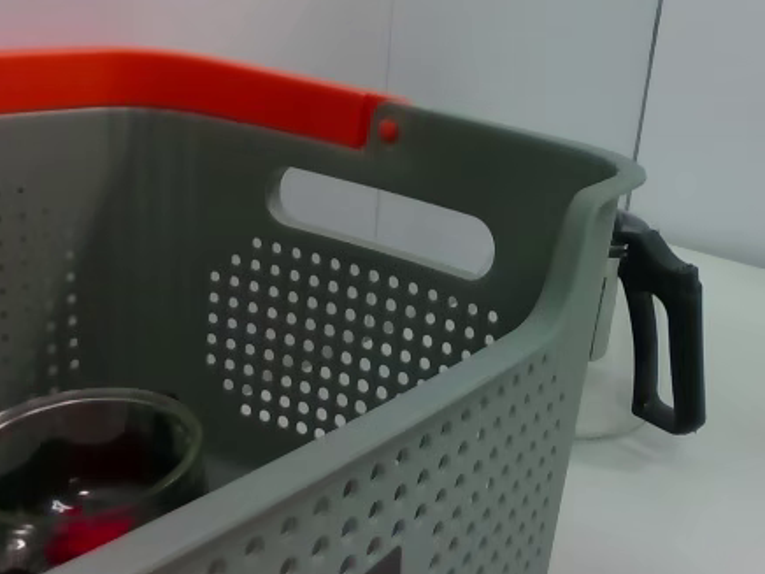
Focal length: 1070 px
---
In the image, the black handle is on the right.
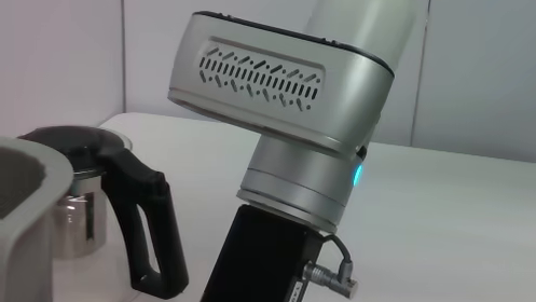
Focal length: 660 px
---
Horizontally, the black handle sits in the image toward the left.
